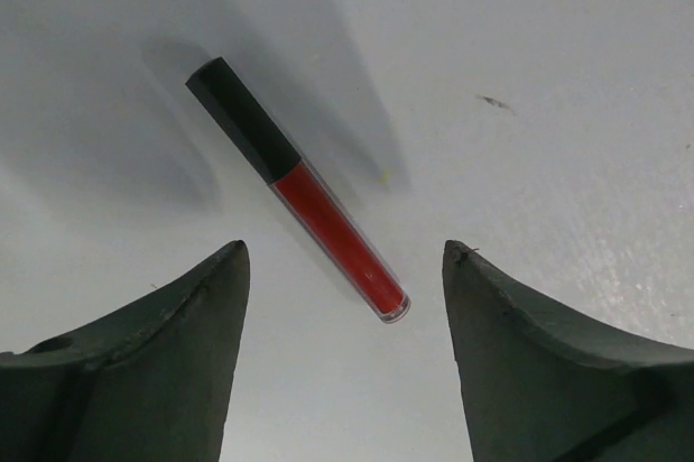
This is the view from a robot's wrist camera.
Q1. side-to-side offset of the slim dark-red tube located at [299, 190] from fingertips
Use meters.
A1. left by 0.014 metres

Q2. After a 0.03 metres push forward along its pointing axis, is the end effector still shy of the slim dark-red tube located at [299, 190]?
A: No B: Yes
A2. A: No

